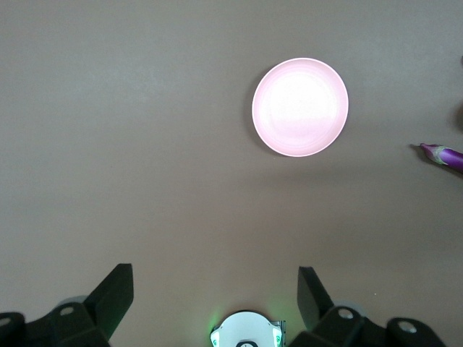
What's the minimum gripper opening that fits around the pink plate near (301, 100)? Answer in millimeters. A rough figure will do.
196mm

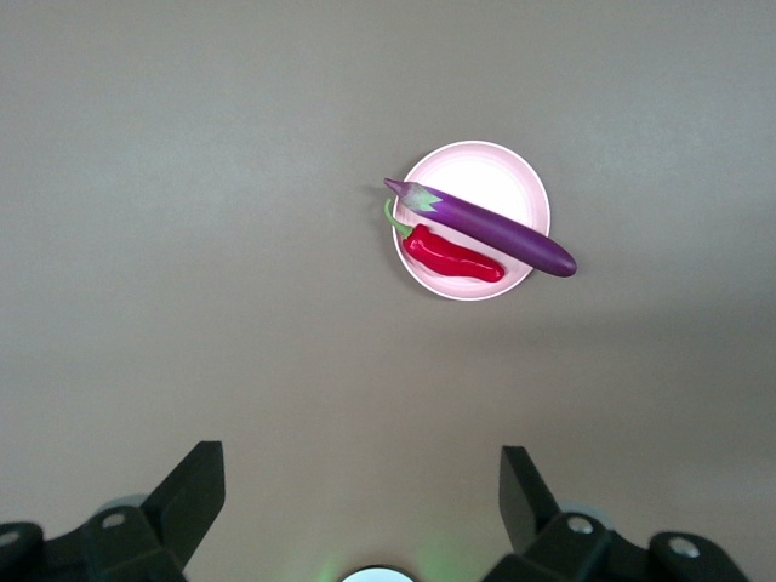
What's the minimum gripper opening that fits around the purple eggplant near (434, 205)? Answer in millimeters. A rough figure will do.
36mm

